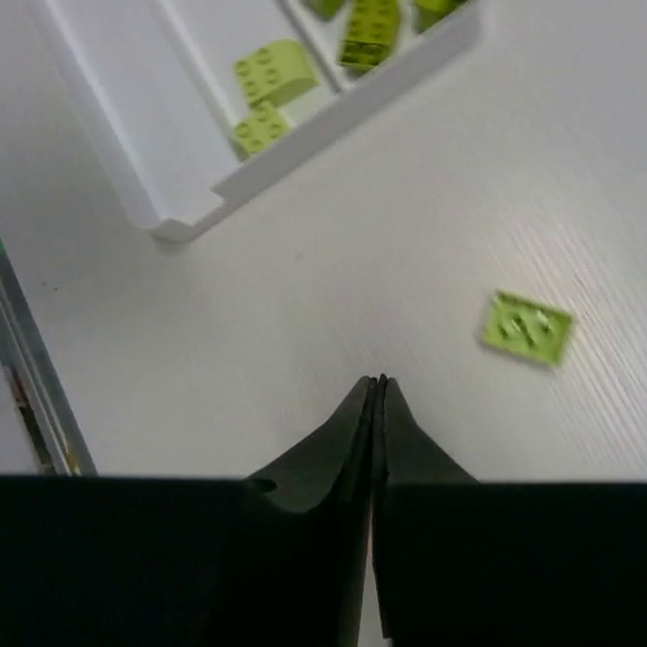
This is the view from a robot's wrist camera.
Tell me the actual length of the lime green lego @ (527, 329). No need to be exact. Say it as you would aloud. Forty-seven millimetres.
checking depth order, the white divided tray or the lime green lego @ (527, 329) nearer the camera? The lime green lego.
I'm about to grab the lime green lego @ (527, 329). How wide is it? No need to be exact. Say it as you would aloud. Thirty-one millimetres.
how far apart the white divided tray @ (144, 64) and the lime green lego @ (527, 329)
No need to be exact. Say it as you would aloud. Three hundred thirty-two millimetres.
